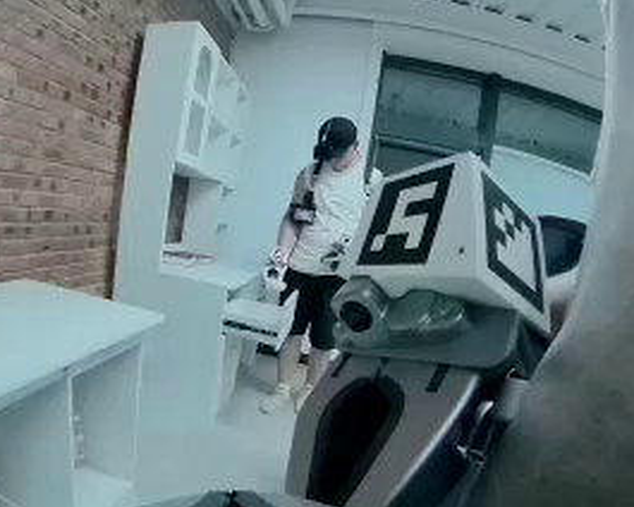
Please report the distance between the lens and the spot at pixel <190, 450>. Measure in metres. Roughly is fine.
1.4

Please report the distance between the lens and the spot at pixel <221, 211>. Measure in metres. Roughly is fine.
2.3

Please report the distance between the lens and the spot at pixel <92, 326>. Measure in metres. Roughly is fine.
0.8

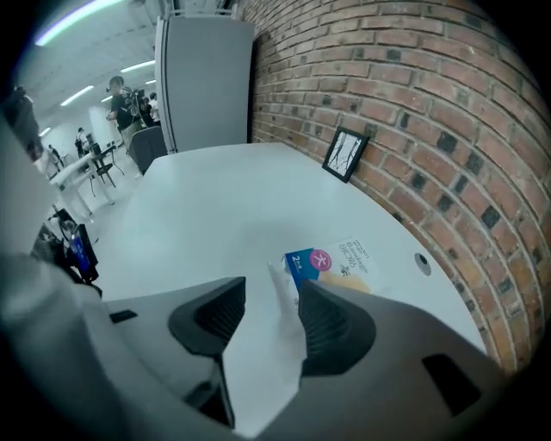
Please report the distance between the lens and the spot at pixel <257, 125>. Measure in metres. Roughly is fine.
0.8

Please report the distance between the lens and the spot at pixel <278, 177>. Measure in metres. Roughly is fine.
0.4

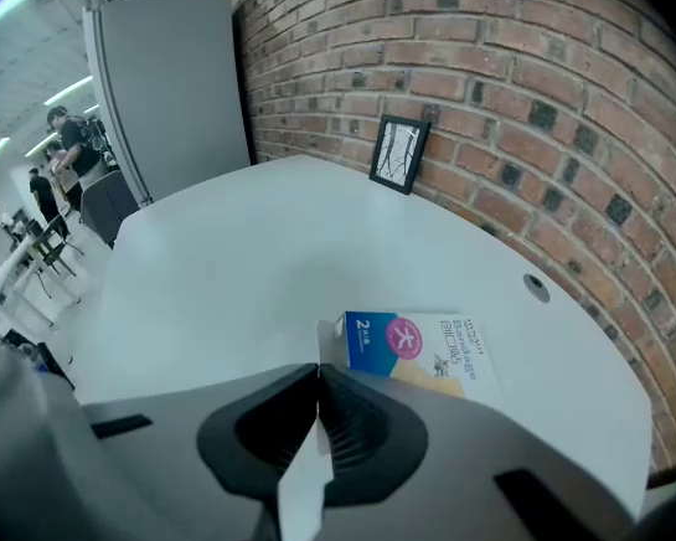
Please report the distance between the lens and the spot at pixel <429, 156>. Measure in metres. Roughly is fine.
0.3

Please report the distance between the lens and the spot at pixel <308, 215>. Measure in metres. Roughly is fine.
0.3

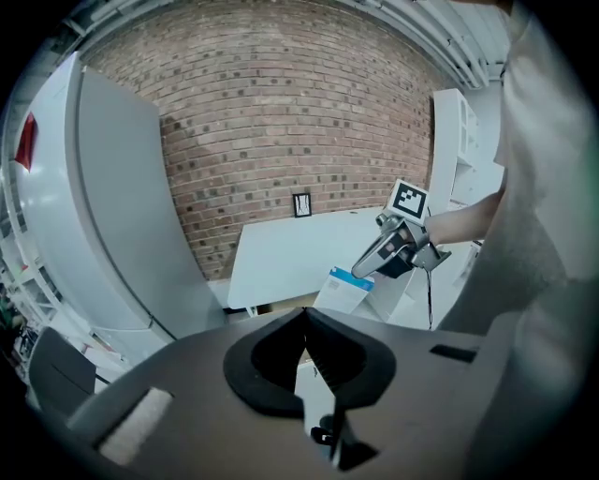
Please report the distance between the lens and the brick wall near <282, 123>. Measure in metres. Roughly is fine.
0.7

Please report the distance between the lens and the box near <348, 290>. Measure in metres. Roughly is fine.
0.3

